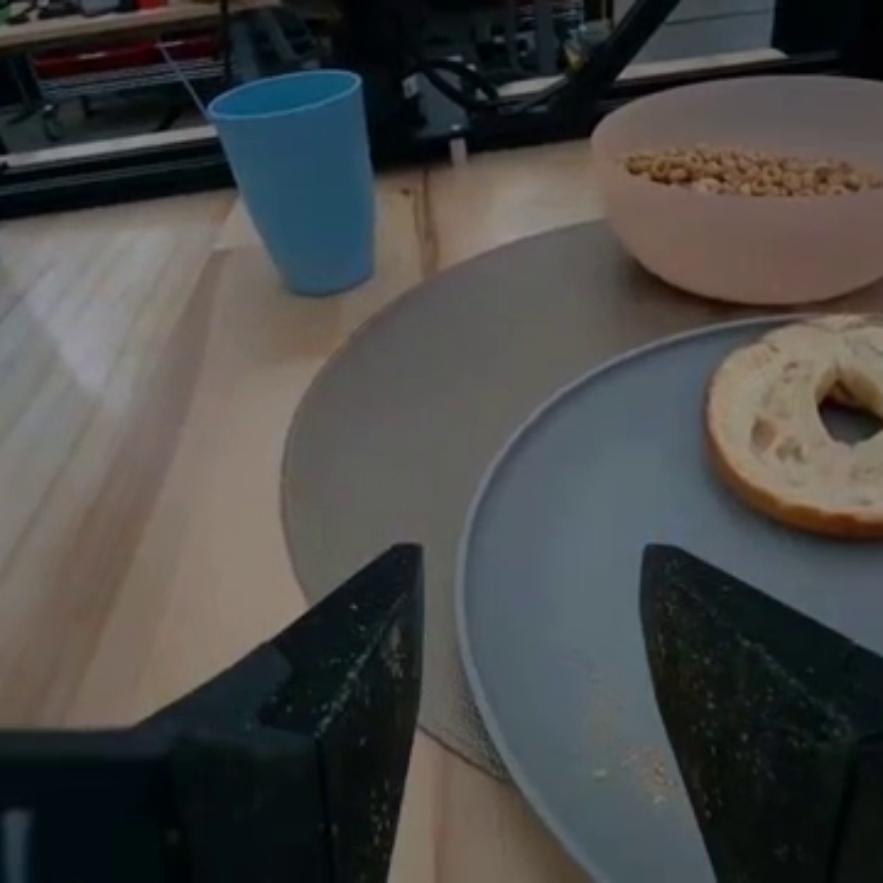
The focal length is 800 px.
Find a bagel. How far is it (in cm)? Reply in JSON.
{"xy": [869, 489], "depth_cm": 25.2}
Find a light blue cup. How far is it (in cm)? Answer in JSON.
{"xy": [290, 118], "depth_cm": 37.4}
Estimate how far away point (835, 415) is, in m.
0.299
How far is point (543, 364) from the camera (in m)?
0.362
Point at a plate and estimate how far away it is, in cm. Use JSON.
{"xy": [602, 486], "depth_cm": 28.0}
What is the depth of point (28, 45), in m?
2.256
